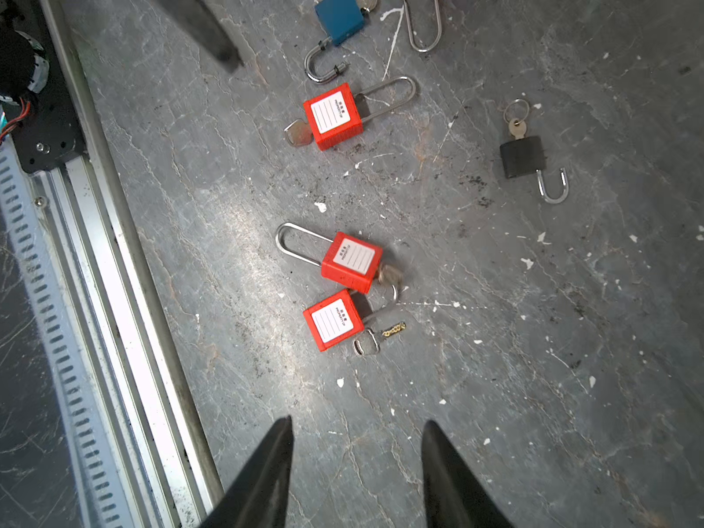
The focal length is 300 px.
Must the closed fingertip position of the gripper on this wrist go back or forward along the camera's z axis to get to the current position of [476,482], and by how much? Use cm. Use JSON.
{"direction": "back", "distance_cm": 2.9}

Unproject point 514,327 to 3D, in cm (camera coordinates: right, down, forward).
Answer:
(14.7, 5.4, 26.7)

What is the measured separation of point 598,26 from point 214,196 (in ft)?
1.266

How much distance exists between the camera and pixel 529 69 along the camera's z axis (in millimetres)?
268

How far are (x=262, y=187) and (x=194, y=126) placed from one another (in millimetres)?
95

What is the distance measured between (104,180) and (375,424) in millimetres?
366

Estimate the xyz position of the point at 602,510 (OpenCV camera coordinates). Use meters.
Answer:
(0.221, 0.203, 0.256)

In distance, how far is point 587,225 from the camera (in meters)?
0.260

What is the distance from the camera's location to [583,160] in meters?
0.261

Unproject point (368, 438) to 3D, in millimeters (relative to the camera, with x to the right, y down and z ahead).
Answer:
(16, 156, 282)

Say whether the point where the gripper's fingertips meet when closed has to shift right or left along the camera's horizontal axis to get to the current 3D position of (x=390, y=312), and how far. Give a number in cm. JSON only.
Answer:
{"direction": "right", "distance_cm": 3.6}

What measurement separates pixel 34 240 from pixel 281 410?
31.9cm

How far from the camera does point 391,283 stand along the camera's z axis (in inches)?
11.07

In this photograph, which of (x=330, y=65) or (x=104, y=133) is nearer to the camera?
(x=330, y=65)

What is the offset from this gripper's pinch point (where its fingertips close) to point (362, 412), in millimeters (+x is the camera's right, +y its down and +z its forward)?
(9, 82, 189)

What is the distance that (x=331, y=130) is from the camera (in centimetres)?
27.0

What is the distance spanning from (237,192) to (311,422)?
0.225 metres

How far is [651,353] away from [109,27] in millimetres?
610

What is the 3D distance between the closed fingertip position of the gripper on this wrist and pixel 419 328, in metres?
0.194

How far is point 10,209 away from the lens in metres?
0.331

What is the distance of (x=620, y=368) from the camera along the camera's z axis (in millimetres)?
256

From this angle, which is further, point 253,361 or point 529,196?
point 253,361

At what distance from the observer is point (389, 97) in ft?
0.932

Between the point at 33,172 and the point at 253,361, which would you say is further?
the point at 33,172

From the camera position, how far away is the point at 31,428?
0.325 meters
